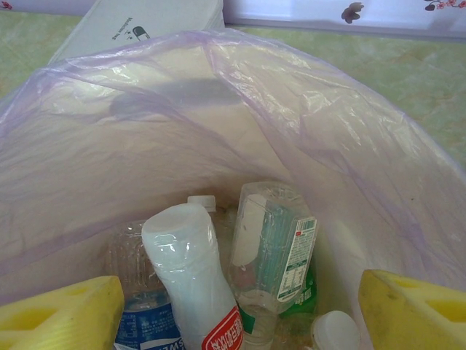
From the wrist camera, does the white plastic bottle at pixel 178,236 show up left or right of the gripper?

left

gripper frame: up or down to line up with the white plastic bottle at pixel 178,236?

down

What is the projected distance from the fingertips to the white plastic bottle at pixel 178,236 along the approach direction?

8.6 cm

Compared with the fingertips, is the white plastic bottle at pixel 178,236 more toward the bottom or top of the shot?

top

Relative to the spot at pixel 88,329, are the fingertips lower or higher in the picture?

higher

